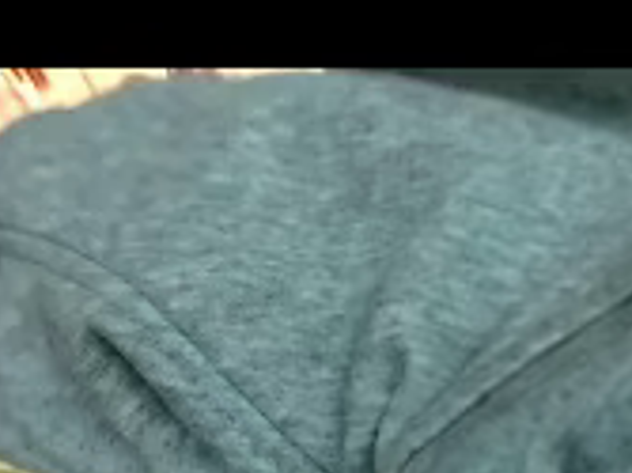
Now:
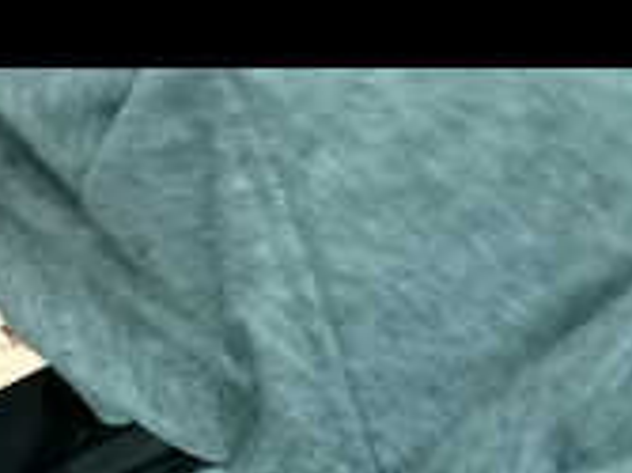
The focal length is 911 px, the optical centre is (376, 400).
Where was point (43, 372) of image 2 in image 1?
out of view
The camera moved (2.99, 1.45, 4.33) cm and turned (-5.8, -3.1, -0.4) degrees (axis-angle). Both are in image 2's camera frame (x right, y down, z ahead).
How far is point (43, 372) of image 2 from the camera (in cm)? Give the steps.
Same point in image 1: out of view, so can't triangulate
Depth ~ 32.1 cm
